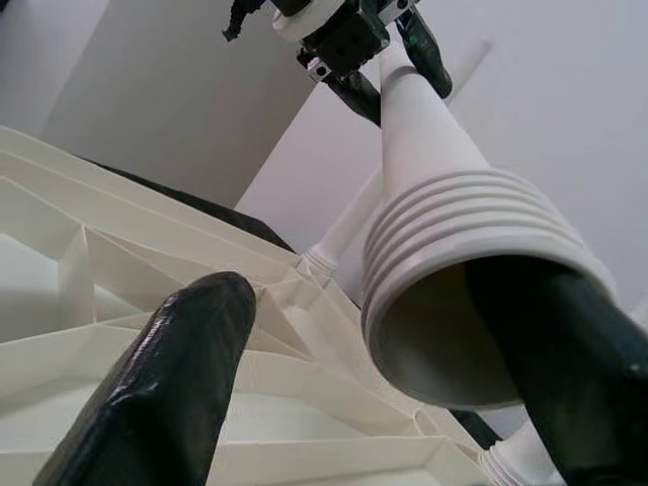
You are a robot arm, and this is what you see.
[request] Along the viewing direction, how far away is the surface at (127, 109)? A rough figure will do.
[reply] Roughly 87 centimetres
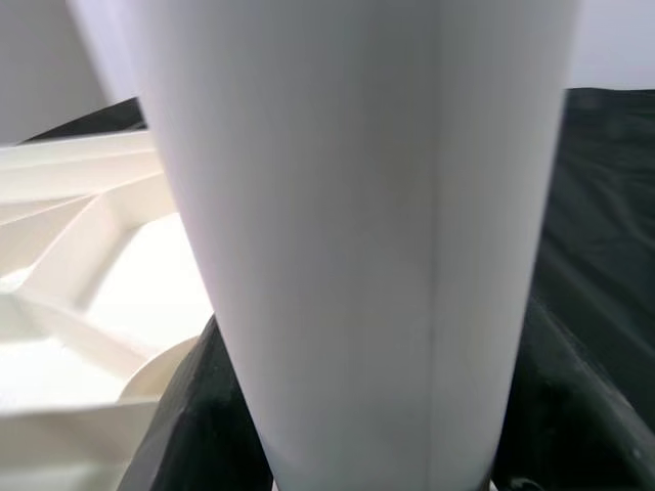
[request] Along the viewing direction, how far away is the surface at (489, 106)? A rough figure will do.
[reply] Roughly 4 centimetres
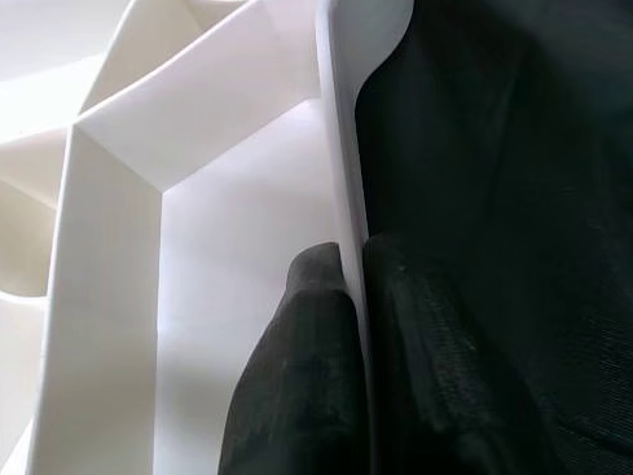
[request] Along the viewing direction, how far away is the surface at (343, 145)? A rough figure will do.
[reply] Roughly 10 centimetres
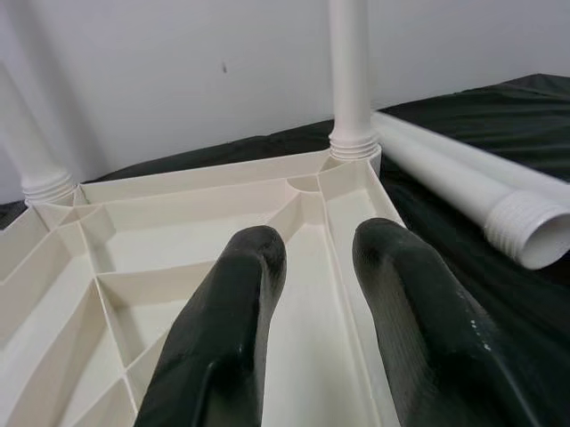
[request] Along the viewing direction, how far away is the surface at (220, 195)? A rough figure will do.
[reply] Roughly 36 centimetres
